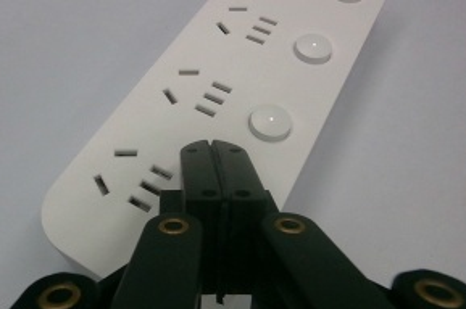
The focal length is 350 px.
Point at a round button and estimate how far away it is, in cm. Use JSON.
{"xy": [268, 118], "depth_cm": 12.5}
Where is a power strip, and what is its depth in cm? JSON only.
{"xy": [241, 86], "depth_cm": 13.4}
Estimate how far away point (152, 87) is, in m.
0.135
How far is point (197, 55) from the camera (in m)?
0.142
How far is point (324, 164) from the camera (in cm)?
15.3
